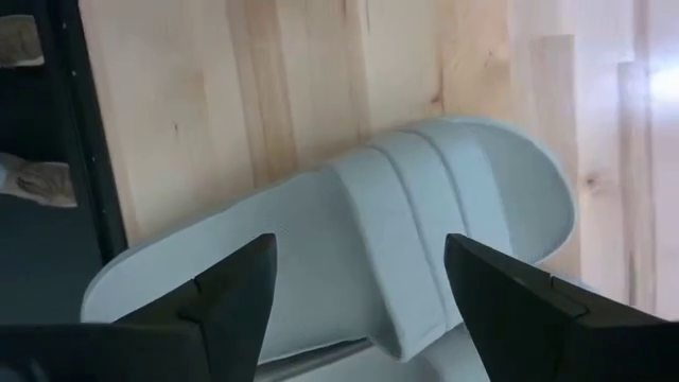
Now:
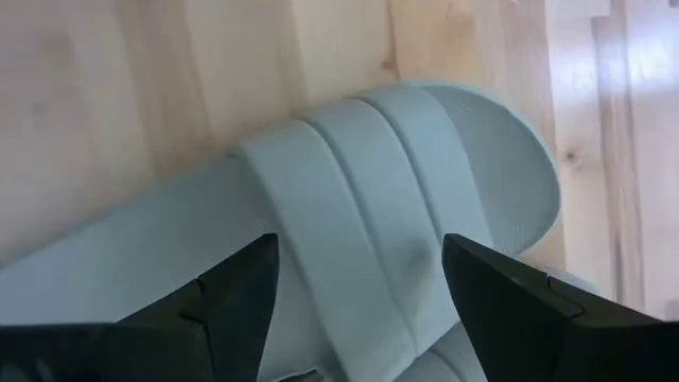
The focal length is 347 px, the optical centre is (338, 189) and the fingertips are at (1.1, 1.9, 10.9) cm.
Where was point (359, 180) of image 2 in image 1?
[413, 195]
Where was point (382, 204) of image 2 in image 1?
[430, 217]
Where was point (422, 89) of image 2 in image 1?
[461, 124]
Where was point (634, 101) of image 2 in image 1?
[654, 136]
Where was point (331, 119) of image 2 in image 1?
[394, 148]
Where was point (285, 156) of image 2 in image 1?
[363, 175]
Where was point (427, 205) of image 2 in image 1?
[463, 221]
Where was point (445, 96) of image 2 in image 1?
[479, 130]
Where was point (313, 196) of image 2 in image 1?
[381, 205]
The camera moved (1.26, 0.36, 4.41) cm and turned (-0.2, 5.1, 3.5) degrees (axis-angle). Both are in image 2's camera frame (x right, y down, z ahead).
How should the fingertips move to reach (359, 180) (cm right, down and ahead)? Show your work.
Match in image 1: (413, 195)
Lens distortion: small
With the camera's turn undone = (413, 195) rotated by (0.2, -5.1, -3.5) degrees = (381, 190)
Parallax in x = 381 - 359 = 22 px
Pixels from centre = 381 - 338 = 43 px
Depth = (focal length × move right - pixels from centre × move ahead) / parallax = (347 × 1.26 - 43 × 4.41) / 22 = (437.22 - 189.63) / 22 = 247.59 / 22 = 11.3 cm
Right of the camera = (x - centre x) × depth / focal length = (359 - 338) × 11.3 / 347 = 0.7 cm
Down from the camera = (y - centre y) × depth / focal length = (180 - 189) × 11.3 / 347 = -0.3 cm
Offset = (right, down, depth) - fingertips = (0.7, -0.3, 11.3) - (1.1, 1.9, 10.9) = (-0.4, -2.2, 0.4) cm
If I closed now, would that point be between the fingertips? no
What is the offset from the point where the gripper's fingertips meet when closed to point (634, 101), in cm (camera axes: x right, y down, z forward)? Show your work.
Match in image 1: (654, 136)
Lens distortion: small
With the camera's turn undone = (654, 136) rotated by (0.2, -5.1, -3.5) degrees = (598, 122)
Parallax in x = 598 - 634 = -36 px
Pixels from centre = 598 - 338 = 260 px
Depth = (focal length × move right - pixels from centre × move ahead) / parallax = (347 × 1.26 - 260 × 4.41) / (-36) = (437.22 - 1146.6) / (-36) = -709.38 / (-36) = 19.7 cm
Right of the camera ≈ 17.0 cm
Down from the camera ≈ -5.1 cm
Offset = (right, down, depth) - fingertips = (17.0, -5.1, 19.7) - (1.1, 1.9, 10.9) = (15.9, -7.0, 8.8) cm
If I closed now, would that point be between the fingertips? no
